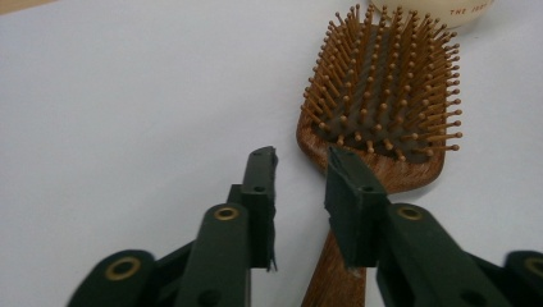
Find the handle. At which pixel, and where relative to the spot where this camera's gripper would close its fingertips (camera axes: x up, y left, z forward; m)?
(333, 269), offset (-0.034, -0.013, -0.013)

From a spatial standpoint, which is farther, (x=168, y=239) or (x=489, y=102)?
(x=489, y=102)

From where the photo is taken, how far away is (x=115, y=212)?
0.15 metres

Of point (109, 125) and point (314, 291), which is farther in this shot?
point (109, 125)

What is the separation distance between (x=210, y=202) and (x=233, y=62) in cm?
11.6

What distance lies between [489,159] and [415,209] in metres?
0.13

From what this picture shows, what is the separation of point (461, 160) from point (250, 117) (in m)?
0.13

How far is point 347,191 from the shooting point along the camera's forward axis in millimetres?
80

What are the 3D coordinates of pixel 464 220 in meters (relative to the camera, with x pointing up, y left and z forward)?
(-0.035, -0.101, 0.145)

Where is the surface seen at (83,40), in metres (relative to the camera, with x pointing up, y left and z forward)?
(0.096, 0.160, 0.234)

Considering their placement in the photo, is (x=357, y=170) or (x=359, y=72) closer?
(x=357, y=170)

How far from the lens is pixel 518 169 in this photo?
0.16 meters

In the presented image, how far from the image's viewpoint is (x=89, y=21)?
24.9 cm

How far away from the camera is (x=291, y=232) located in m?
0.14

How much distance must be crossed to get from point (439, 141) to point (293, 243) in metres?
0.09

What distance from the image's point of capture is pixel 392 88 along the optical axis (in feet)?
0.53

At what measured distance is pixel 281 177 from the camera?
161mm

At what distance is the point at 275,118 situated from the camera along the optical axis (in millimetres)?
185
